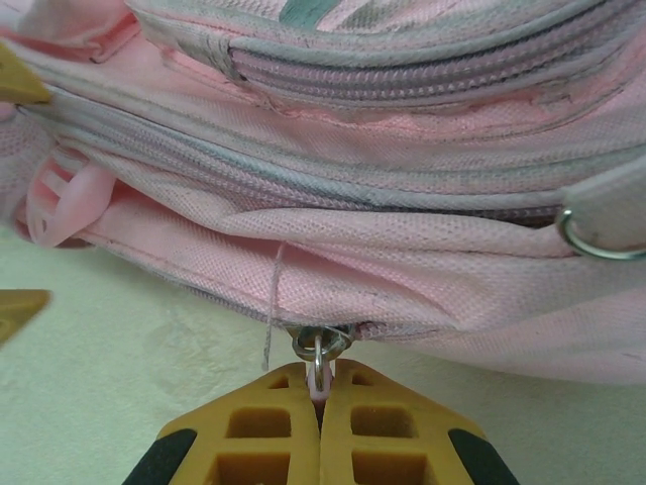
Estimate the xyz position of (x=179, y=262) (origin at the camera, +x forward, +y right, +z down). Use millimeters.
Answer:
(86, -31, 5)

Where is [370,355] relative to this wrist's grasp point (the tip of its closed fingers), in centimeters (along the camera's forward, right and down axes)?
(5.9, 1.9, 1.0)

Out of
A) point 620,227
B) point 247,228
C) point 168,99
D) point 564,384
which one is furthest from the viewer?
point 564,384

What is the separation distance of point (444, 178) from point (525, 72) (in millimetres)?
23

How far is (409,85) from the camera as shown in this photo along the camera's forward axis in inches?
2.80

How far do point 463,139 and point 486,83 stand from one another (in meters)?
0.010

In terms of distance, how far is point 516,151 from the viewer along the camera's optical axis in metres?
0.070

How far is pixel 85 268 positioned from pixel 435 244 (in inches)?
8.38

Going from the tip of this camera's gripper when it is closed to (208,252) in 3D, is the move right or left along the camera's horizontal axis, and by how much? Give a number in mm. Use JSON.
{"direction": "left", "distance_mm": 24}

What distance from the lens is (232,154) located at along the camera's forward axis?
80 mm

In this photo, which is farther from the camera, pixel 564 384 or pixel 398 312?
pixel 564 384

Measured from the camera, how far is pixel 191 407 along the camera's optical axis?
0.166 m

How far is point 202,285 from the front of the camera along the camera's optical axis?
0.261 ft

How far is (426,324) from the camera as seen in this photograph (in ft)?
0.213

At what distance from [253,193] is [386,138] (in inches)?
1.11

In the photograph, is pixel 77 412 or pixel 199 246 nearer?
pixel 199 246

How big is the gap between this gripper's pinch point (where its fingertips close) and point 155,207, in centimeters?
6.0

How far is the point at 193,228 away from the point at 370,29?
5.5 centimetres

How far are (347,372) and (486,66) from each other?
0.213 ft

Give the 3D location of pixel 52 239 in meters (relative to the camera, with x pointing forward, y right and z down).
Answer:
(0.113, -0.076, 0.000)

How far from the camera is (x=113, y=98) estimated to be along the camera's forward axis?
9.8 cm

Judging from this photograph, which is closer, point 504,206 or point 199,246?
point 504,206

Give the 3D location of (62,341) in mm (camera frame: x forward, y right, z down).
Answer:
(200, -131, 51)

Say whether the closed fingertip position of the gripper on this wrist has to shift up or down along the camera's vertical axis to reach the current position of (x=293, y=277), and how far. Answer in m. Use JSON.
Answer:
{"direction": "up", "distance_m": 0.027}

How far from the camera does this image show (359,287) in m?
0.067

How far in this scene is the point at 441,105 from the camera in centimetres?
7.3

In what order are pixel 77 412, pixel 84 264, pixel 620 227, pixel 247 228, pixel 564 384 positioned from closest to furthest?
pixel 620 227
pixel 247 228
pixel 564 384
pixel 77 412
pixel 84 264
